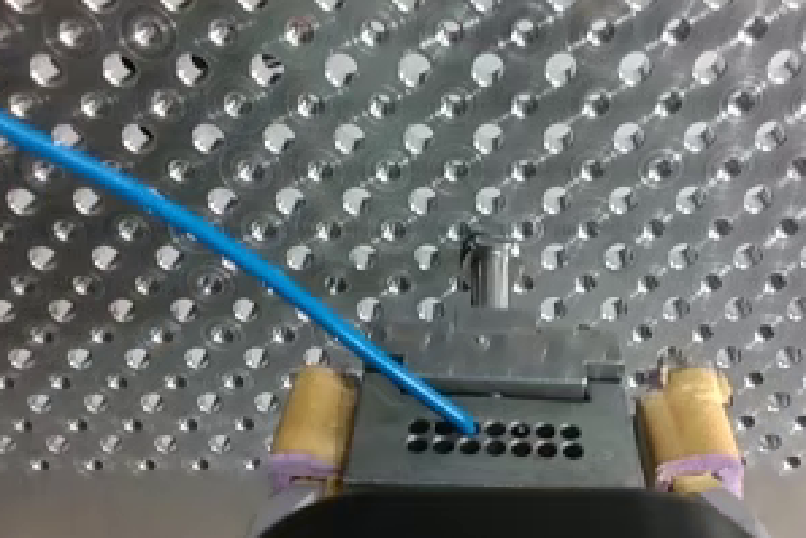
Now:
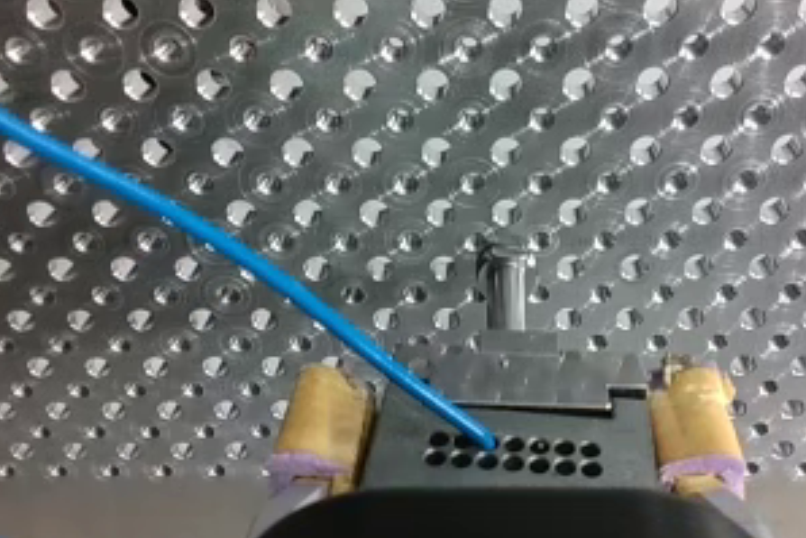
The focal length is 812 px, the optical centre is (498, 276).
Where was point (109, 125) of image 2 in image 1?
[89, 111]
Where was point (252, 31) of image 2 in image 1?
[232, 14]
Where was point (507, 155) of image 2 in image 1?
[490, 142]
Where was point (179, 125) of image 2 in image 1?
[160, 111]
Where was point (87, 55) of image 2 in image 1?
[66, 39]
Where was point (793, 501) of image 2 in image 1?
[781, 495]
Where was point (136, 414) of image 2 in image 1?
[119, 407]
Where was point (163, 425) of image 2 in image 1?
[146, 418]
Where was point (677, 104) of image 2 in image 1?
[660, 90]
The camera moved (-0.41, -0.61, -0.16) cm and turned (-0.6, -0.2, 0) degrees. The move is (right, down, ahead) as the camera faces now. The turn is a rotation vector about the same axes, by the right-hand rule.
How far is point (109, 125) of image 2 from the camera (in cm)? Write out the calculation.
Same point in image 1: (89, 111)
Lens distortion: small
Without the rotation = (89, 111) rotated by (0.6, 0.2, 0) degrees = (92, 102)
Shift in y = 102 - 125 = -23 px
Pixels from centre = 102 - 276 = -174 px
Depth = (focal length * move down - pixels from centre * move ahead) / shift = (812 * (-0.61) - (-174) * (-0.16)) / (-23) = (-495.32 - 27.84) / (-23) = -523.16 / (-23) = 22.7 cm
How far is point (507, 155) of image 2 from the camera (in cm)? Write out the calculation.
Same point in image 1: (490, 142)
Lens distortion: small
Without the rotation = (490, 142) rotated by (0.6, 0.2, 0) degrees = (493, 133)
Shift in y = 133 - 155 = -22 px
Pixels from centre = 133 - 276 = -143 px
Depth = (focal length * move down - pixels from centre * move ahead) / shift = (812 * (-0.61) - (-143) * (-0.16)) / (-22) = (-495.32 - 22.88) / (-22) = -518.2 / (-22) = 23.6 cm
